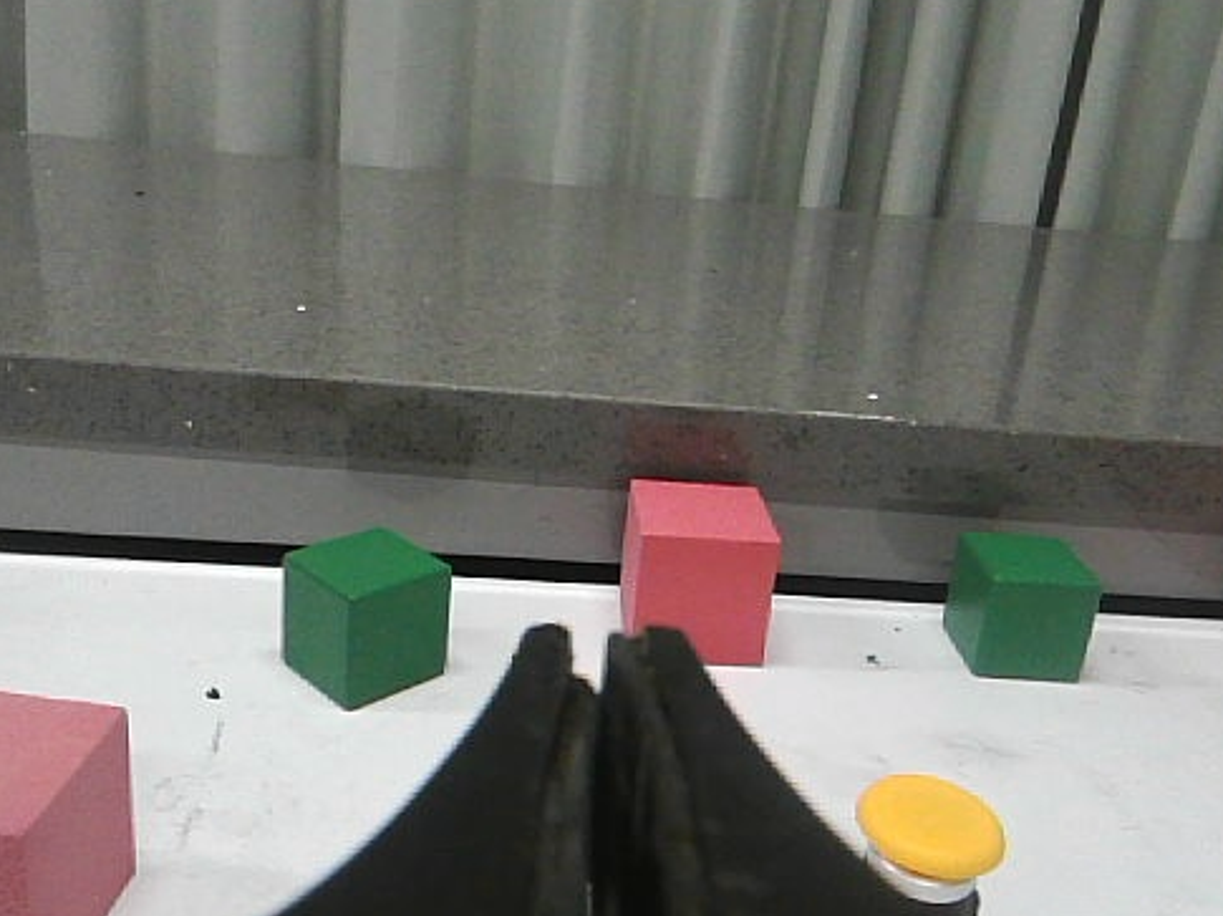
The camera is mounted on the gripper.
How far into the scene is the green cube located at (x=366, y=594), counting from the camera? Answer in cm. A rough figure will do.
about 46 cm

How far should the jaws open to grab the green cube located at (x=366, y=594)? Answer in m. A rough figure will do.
about 0.06 m

